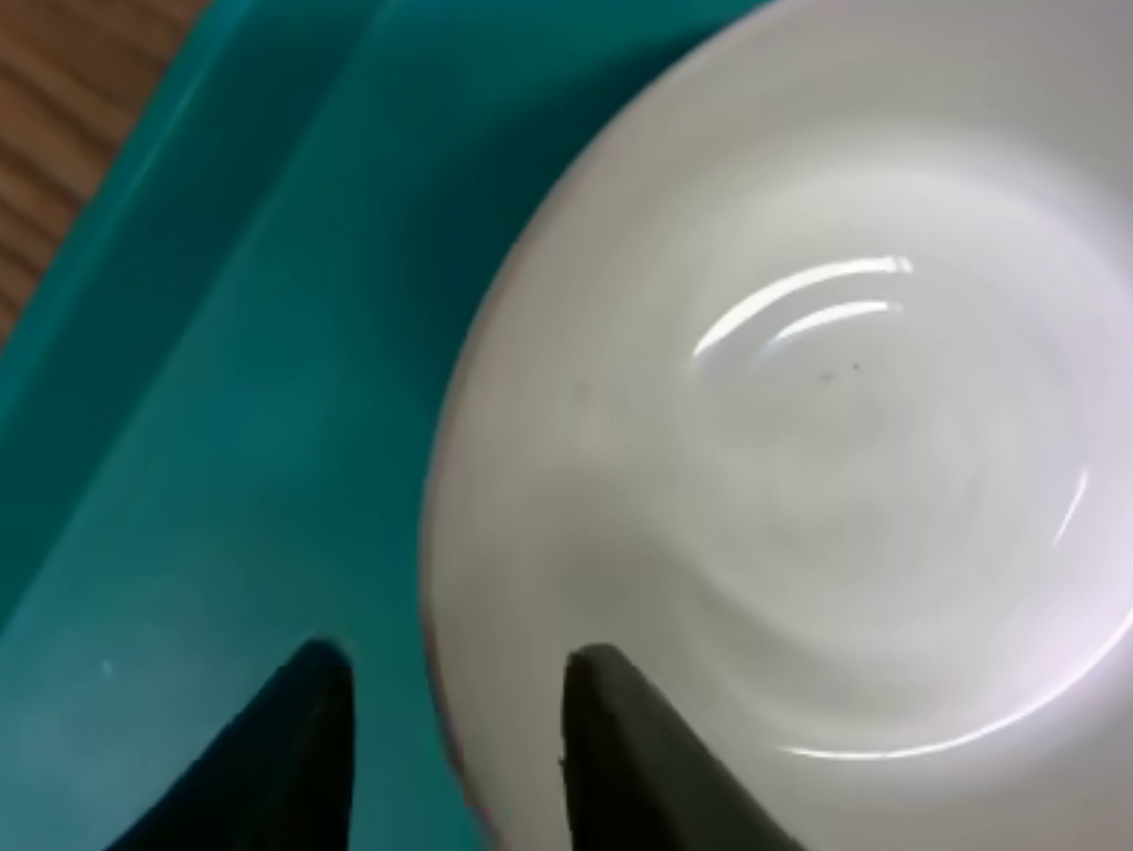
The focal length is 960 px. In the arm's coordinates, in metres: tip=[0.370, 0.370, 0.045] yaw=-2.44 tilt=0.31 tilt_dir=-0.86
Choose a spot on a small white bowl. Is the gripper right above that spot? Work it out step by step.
Small white bowl: at (849, 377)
Going straight down, the gripper lands at: (457, 544)
Gap right in the image ≈ 0.049 m
Gap up in the image ≈ 0.028 m
Image right, in the arm's axes = (cos(yaw), sin(yaw)) = (cos(-2.44), sin(-2.44)) = (-0.764, -0.645)
Image up, in the arm's axes = (-sin(yaw), cos(yaw)) = (0.645, -0.764)
Move = gap right × image right + gap up × image up = 0.049 × (-0.764, -0.645) + 0.028 × (0.645, -0.764) = (-0.019, -0.053) m
New position = tip + move = (0.370, 0.370) + (-0.019, -0.053) = (0.351, 0.317) m
Distance to move = √((-0.019)² + (-0.053)²) = 0.056 m
Lined up (within 0.02 m)? 0.056 ≥ 0.02, so no
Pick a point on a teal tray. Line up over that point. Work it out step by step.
Teal tray: at (230, 441)
Going straight down, the gripper lands at: (457, 544)
Gap right in the image ≈ -0.033 m
Gap up in the image ≈ 0.015 m
Image right, in the arm's axes = (cos(yaw), sin(yaw)) = (cos(-2.44), sin(-2.44)) = (-0.764, -0.645)
Image up, in the arm's axes = (-sin(yaw), cos(yaw)) = (0.645, -0.764)
Move = gap right × image right + gap up × image up = -0.033 × (-0.764, -0.645) + 0.015 × (0.645, -0.764) = (0.035, 0.010) m
New position = tip + move = (0.370, 0.370) + (0.035, 0.010) = (0.405, 0.380) m
Distance to move = √(0.035² + 0.010²) = 0.036 m
Lined up to begin with (within 0.02 m)? 0.036 ≥ 0.02, so no
